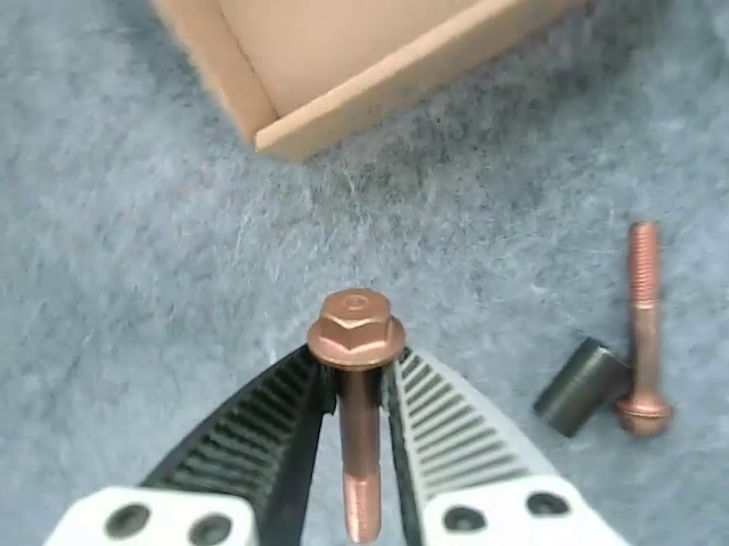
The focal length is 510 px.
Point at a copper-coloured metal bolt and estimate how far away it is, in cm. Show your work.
Location: (646, 414)
Edge pixels: (630, 228), (646, 436)
Size in the image = √((646 − 630)² + (436 − 228)²) = 209 px
Physical size ≈ 7.4 cm
Depth = focal length × physical size / size in the image = 510 × 7.4 / 209 = 18.1 cm
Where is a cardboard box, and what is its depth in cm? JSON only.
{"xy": [304, 73], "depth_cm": 19.3}
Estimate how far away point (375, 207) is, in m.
0.20
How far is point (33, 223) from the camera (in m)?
0.21
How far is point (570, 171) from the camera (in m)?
0.19
